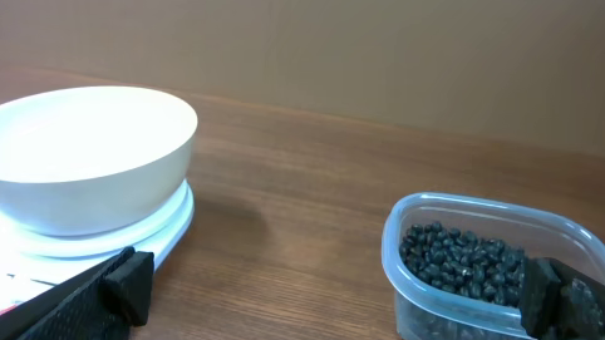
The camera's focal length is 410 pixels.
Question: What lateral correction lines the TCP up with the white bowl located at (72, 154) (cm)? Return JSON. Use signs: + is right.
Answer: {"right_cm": -25.0}

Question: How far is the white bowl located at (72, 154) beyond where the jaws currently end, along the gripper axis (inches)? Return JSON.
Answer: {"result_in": 10.2}

